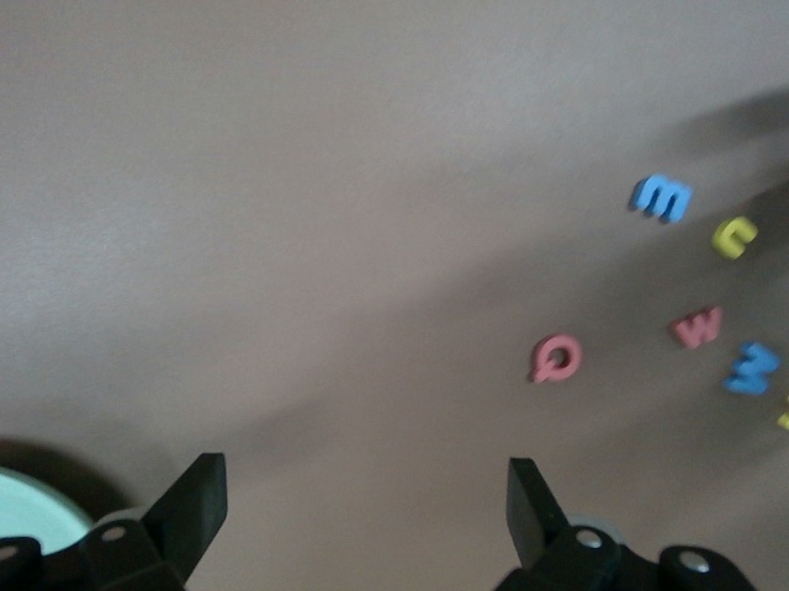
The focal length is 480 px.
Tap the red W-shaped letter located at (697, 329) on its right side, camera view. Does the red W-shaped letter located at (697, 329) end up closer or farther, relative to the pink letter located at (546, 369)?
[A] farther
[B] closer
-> B
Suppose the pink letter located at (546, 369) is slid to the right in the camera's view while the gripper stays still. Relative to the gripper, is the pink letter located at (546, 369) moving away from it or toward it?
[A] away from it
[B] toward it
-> A
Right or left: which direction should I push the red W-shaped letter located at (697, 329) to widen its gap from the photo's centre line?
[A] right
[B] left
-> A
